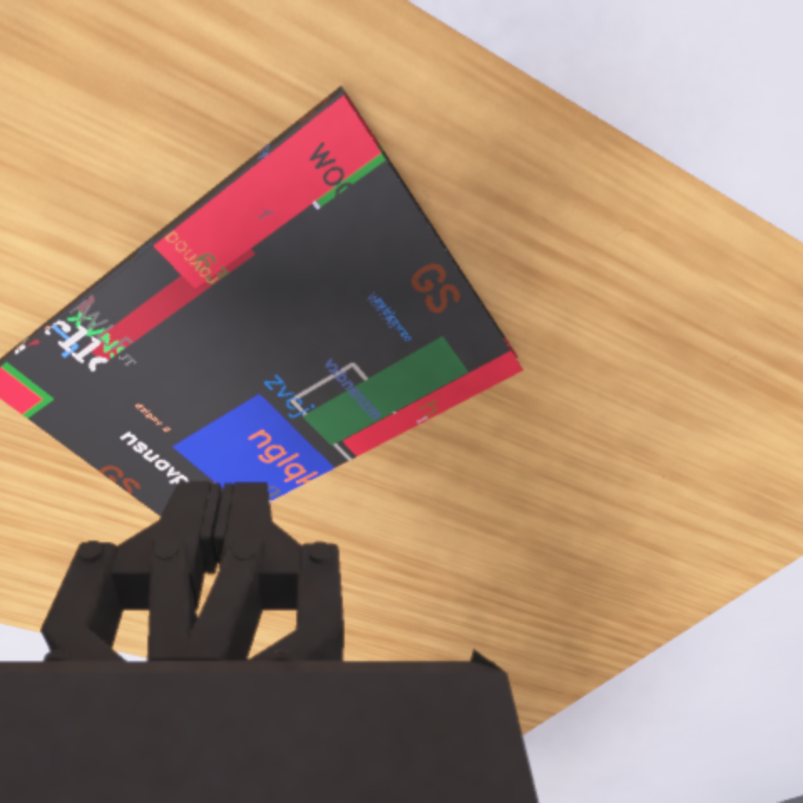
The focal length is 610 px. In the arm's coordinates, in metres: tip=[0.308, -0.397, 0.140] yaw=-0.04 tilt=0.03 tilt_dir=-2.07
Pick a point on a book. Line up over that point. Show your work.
Book: at (263, 327)
Spot straight below the gripper: (263, 301)
Gap right in the image ≈ -0.001 m
Gap up in the image ≈ -0.011 m
Image right, in the arm's axes = (cos(yaw), sin(yaw)) = (cos(-0.04), sin(-0.04)) = (0.999, -0.040)
Image up, in the arm's axes = (-sin(yaw), cos(yaw)) = (0.040, 0.999)
Move = gap right × image right + gap up × image up = -0.001 × (0.999, -0.040) + (-0.011) × (0.040, 0.999) = (-0.001, -0.011) m
Goal = tip + move = (0.308, -0.397) + (-0.001, -0.011) = (0.307, -0.408) m
Length of the move = √((-0.001)² + (-0.011)²) = 0.011 m
Already lined up (within 0.02 m)? 0.011 < 0.02, so yes
